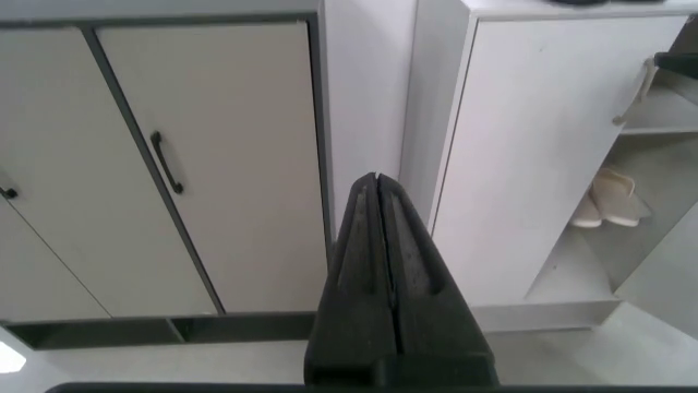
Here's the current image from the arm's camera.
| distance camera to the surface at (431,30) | 0.43 m |
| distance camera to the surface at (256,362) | 0.71 m |
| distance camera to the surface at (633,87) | 0.38 m |
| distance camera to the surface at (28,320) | 0.64 m |
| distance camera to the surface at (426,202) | 0.51 m |
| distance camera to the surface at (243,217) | 0.49 m |
